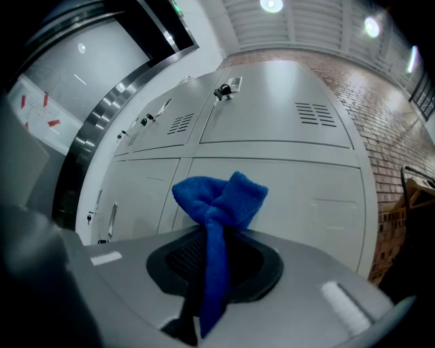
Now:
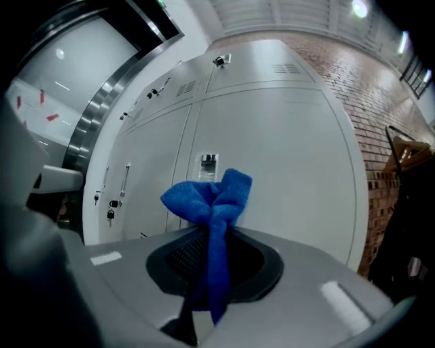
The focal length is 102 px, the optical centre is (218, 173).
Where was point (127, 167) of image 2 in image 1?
[115, 206]
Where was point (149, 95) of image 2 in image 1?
[143, 121]
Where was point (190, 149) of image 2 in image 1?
hidden
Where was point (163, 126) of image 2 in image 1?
[148, 178]
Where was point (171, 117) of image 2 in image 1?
[157, 169]
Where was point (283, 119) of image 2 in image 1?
[298, 236]
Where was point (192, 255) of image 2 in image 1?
on the gripper
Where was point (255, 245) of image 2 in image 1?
on the gripper
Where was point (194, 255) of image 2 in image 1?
on the gripper
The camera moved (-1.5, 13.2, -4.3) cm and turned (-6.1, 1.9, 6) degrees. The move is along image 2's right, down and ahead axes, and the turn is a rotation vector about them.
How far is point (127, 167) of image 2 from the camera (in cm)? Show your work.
Match in image 1: (115, 206)
Lens distortion: too large to triangulate
Depth ≈ 27.1 cm
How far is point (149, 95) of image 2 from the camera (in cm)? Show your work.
Match in image 1: (143, 121)
Lens distortion: too large to triangulate
Depth ≈ 30.8 cm
